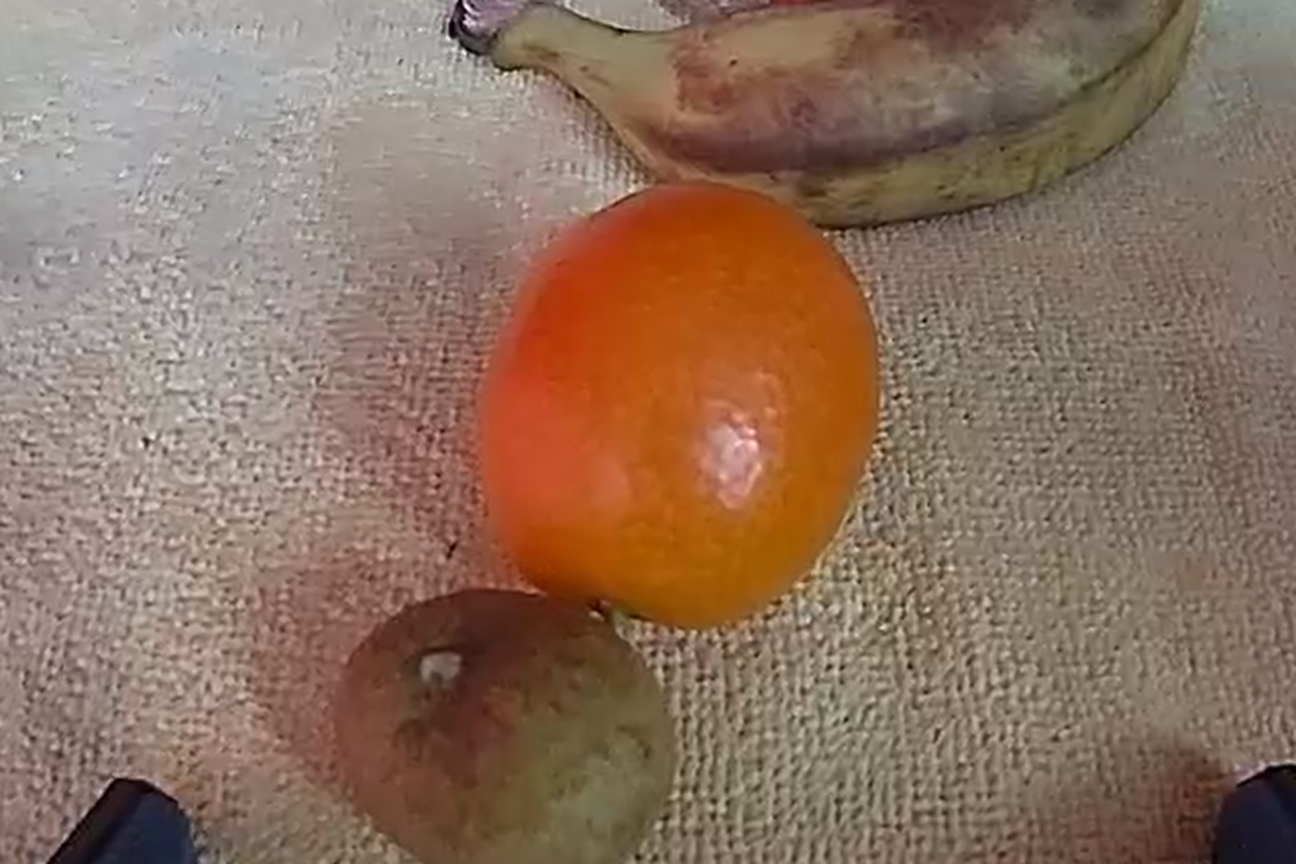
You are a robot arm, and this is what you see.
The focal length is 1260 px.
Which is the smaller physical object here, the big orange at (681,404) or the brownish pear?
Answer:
The brownish pear
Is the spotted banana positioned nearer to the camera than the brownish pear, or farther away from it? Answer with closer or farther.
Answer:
Farther
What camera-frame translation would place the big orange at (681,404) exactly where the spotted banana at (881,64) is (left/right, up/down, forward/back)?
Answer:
2.3 cm right, 4.1 cm up and 4.2 cm forward
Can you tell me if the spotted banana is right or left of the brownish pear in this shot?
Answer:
Right
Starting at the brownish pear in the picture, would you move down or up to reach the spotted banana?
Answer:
Up
